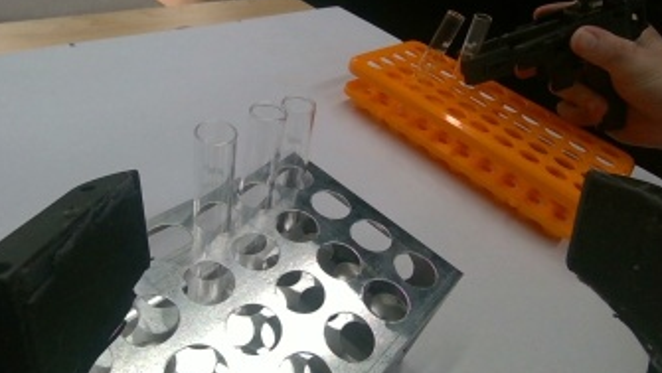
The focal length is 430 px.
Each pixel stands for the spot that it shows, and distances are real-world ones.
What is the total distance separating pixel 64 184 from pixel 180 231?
145 millimetres

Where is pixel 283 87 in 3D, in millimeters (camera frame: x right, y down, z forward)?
(-47, -98, 421)

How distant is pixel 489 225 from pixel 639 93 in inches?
6.18

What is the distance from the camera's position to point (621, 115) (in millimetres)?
374

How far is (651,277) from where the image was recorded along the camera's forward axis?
76mm

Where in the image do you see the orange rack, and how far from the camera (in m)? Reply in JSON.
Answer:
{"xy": [506, 149], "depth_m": 0.341}

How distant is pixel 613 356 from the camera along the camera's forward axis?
0.275 metres

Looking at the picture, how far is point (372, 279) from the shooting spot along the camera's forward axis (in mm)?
173

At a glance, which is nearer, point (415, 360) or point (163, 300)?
point (163, 300)

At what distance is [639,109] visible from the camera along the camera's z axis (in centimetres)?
36.2

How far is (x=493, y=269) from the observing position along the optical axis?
30.5 centimetres

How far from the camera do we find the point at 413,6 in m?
1.213

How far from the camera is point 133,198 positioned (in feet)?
0.261

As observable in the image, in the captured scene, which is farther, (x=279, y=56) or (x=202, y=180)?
(x=279, y=56)

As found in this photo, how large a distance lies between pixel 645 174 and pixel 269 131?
475mm

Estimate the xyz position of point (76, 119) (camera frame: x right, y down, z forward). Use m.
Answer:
(-0.189, -0.050, 0.308)

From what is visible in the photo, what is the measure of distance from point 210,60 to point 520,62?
0.947 ft

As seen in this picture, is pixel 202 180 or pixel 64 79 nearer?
pixel 202 180
